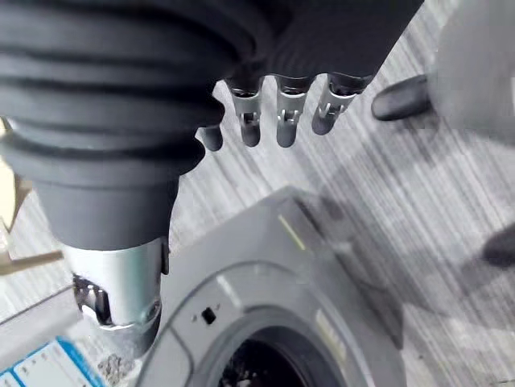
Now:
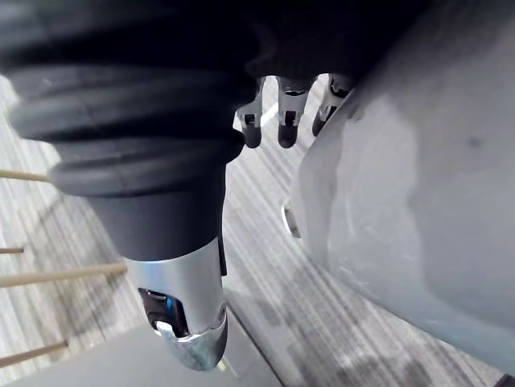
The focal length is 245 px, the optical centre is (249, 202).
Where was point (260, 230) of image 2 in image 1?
[333, 129]
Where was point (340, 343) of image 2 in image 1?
[400, 234]
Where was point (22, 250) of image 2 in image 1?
hidden
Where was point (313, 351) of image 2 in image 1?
[372, 239]
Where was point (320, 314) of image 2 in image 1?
[385, 210]
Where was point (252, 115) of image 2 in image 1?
on the gripper
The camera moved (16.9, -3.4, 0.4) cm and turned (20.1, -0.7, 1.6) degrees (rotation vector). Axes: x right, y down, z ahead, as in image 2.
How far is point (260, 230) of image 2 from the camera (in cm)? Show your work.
In image 1: (333, 129)
Lens distortion: small
Corrected for the turn = (333, 129) rotated by (-20.1, 0.7, -1.6) degrees = (332, 215)
Shift in x = 332 − 260 = 72 px
Pixels from centre = 332 − 249 = 83 px
Depth = (focal length × move right − pixels from centre × move ahead) / shift = (245 × 16.9 − 83 × 0.4) / 72 = (4140.5 − 33.2) / 72 = 4107.3 / 72 = 57.0 cm
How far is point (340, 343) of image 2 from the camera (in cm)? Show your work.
In image 1: (400, 234)
Lens distortion: small
Corrected for the turn = (400, 234) rotated by (-20.1, 0.7, -1.6) degrees = (424, 325)
Shift in x = 424 − 340 = 84 px
Pixels from centre = 424 − 249 = 175 px
Depth = (focal length × move right − pixels from centre × move ahead) / shift = (245 × 16.9 − 175 × 0.4) / 84 = (4140.5 − 70) / 84 = 4070.5 / 84 = 48.5 cm
